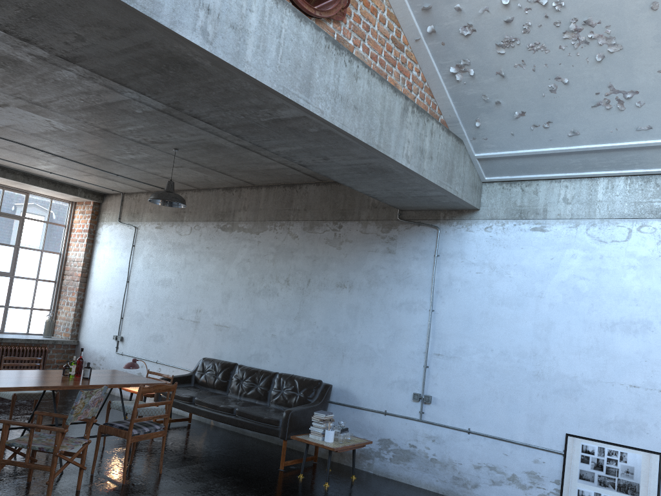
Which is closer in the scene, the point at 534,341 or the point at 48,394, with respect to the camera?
the point at 534,341

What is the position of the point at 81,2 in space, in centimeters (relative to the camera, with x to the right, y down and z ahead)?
(-134, -133, 309)

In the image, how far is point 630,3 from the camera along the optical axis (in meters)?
4.61

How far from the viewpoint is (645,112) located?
17.8 feet

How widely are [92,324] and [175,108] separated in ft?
26.7

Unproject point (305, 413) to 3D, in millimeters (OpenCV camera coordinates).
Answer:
(-322, 2093, 7236)

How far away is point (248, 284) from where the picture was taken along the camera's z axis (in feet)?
30.0

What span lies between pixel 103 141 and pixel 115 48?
447 centimetres

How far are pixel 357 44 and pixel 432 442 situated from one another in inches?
184

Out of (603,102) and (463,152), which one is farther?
(463,152)

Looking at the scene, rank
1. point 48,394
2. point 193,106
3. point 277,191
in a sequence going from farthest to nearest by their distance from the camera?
point 277,191 → point 48,394 → point 193,106

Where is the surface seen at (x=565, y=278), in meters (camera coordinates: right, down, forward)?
(2.60, 0.34, 6.34)

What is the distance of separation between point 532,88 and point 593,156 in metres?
1.11

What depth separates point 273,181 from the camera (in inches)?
354

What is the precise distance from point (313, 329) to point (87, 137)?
13.3 feet

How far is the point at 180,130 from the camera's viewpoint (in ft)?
22.4

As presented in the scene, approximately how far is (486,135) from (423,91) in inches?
37.7

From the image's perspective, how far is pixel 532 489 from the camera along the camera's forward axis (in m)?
6.17

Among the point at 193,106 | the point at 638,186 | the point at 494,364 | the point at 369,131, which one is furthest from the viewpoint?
the point at 494,364

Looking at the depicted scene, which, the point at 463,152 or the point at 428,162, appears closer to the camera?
the point at 428,162

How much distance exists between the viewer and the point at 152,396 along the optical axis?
28.4ft

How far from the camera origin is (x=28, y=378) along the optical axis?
6022mm

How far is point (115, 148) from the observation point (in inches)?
317
